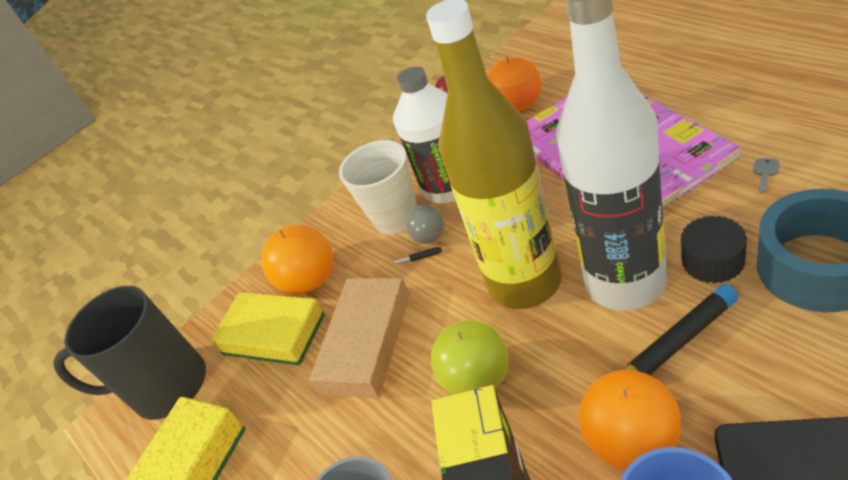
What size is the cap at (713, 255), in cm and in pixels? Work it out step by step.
Real size ~ 6.2 cm
Opposite edges: (713, 216), (713, 282)
Size in the image = 282 - 216 = 66 px
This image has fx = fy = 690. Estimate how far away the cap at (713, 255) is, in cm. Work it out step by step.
Depth = focal length * real size / size in the image = 690 * 6.2 / 66 = 64.8 cm
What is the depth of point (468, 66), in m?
0.51
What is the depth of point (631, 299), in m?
0.63
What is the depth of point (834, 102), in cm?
74.5
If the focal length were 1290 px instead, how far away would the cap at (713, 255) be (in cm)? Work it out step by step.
Depth = focal length * real size / size in the image = 1290 * 6.2 / 66 = 121.2 cm
